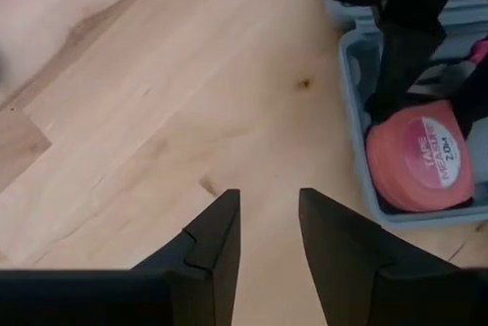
**Question:** Work out how far the gripper fingertips are from the tape measure at (420,160).
Options: 119 millimeters | 77 millimeters
**Answer:** 119 millimeters

**Question:** How far from the camera would you say the case at (355,95) is?
Options: 100 millimeters | 209 millimeters | 144 millimeters
**Answer:** 209 millimeters

**Question:** What side-to-side motion aligns the claw with the case at (355,95)?
Options: right: 65 millimeters | left: 65 millimeters
**Answer:** right: 65 millimeters

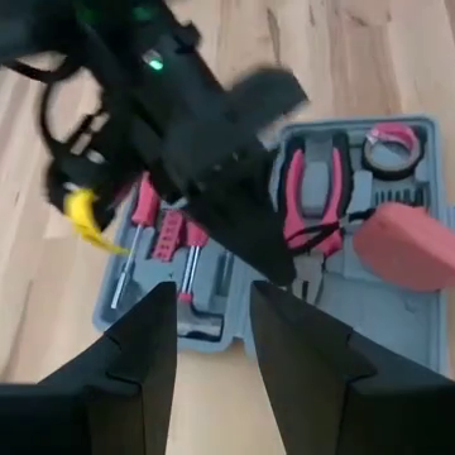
**Question:** Work out how far the gripper fingertips are from the red tape measure at (420,247).
Options: 120 millimeters | 189 millimeters
**Answer:** 189 millimeters

